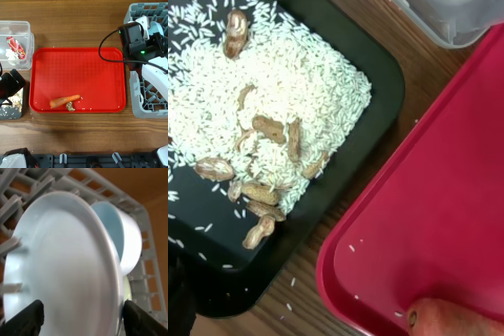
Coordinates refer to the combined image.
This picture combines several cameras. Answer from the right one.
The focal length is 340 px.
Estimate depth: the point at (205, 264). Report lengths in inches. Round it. 9 inches
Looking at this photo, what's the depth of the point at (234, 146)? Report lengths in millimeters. 221 millimeters
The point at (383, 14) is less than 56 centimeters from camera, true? yes
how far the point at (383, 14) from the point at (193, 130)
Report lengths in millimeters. 145 millimeters
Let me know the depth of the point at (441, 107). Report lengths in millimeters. 236 millimeters
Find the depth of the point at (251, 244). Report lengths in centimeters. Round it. 23 centimeters
